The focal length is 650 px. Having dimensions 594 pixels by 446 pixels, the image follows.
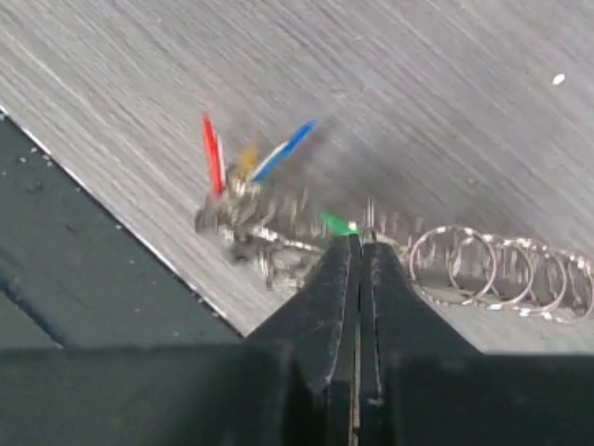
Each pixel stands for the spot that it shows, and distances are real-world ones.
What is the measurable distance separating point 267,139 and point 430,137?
77 mm

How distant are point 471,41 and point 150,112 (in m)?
0.156

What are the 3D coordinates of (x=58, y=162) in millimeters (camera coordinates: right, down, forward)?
(-113, -30, 321)

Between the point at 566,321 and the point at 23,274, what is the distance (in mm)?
256

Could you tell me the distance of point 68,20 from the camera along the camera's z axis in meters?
0.316

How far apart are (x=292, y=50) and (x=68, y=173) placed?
122mm

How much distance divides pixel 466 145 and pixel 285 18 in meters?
0.105

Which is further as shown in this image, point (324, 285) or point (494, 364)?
point (324, 285)

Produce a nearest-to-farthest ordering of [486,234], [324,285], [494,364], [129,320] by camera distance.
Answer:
[494,364], [324,285], [486,234], [129,320]

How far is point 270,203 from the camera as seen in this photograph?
0.297m

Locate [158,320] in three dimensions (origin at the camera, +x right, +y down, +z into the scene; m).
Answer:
(-0.064, 0.045, 0.318)

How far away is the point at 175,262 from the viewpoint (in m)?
0.316

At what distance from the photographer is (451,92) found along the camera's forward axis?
29.5 cm

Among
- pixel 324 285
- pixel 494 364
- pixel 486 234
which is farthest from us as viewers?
pixel 486 234

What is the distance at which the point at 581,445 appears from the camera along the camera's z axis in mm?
31

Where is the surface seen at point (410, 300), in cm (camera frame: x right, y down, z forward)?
(1.8, 1.2, 10.1)

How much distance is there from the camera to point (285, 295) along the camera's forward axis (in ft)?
1.016

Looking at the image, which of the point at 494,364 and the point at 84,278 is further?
the point at 84,278

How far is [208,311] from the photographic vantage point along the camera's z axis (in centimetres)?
31.5

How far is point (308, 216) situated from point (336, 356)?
0.722 ft

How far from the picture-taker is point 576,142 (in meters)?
0.289

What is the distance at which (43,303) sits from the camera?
0.324 meters

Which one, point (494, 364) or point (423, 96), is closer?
point (494, 364)
